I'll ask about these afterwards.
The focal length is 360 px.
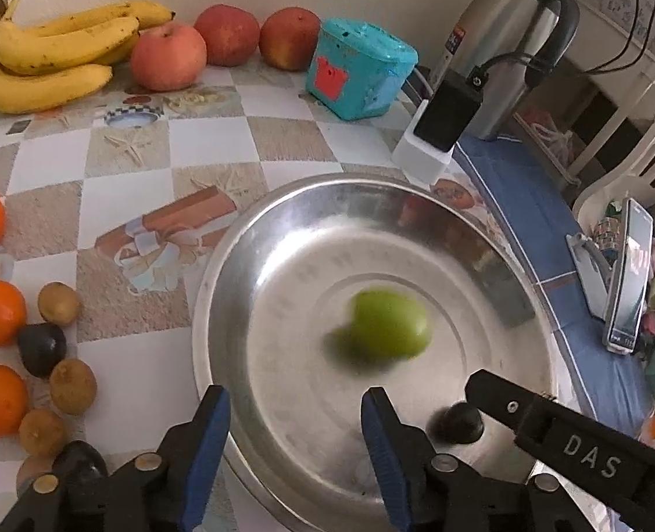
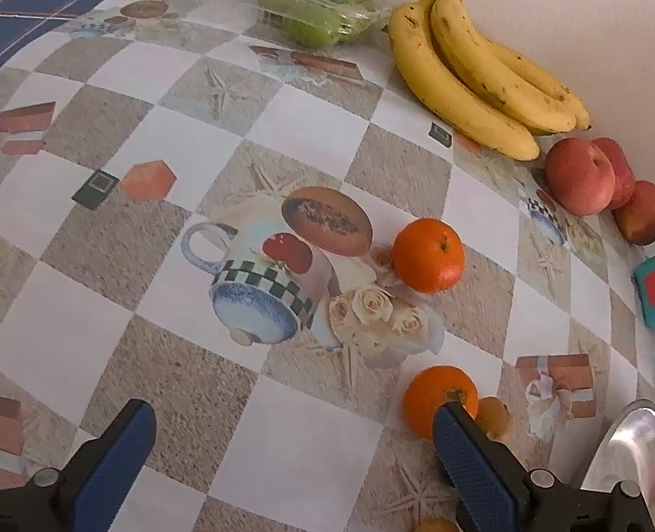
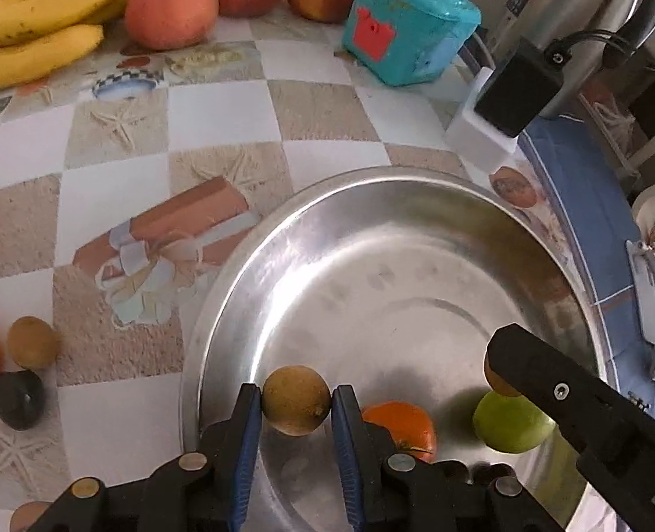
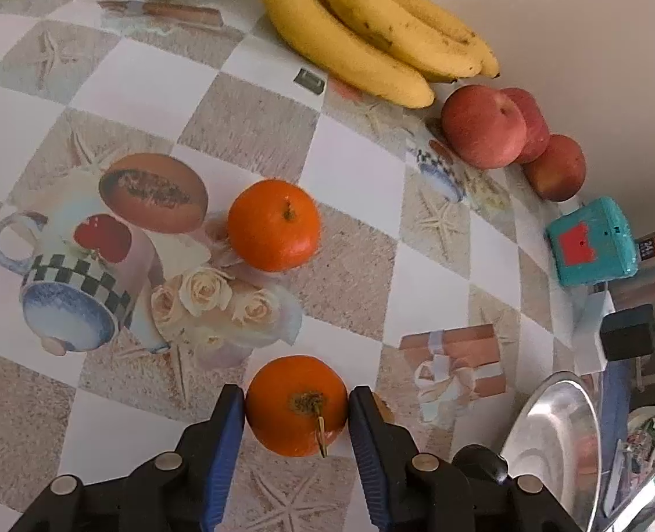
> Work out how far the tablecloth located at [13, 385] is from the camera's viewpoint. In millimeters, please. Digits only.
93
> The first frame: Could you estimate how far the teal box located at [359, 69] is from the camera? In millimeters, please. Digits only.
280
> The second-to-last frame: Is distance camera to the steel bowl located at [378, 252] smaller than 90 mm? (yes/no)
No
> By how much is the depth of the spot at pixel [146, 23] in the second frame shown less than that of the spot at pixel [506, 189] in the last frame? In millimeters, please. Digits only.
79
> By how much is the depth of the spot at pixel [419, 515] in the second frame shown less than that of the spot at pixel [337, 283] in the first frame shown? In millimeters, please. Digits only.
78
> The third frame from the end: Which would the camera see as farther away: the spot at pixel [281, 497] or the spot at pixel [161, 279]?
spot at pixel [161, 279]
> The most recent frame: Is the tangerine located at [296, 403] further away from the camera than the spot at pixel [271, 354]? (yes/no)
No
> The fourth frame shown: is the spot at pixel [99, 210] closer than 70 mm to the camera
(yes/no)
No
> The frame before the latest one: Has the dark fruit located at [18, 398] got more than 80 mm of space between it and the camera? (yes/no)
Yes
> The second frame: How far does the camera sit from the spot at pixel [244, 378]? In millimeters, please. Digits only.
150
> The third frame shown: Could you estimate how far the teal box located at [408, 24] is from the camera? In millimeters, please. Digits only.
201
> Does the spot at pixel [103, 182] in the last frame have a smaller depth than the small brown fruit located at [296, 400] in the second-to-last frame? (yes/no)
No
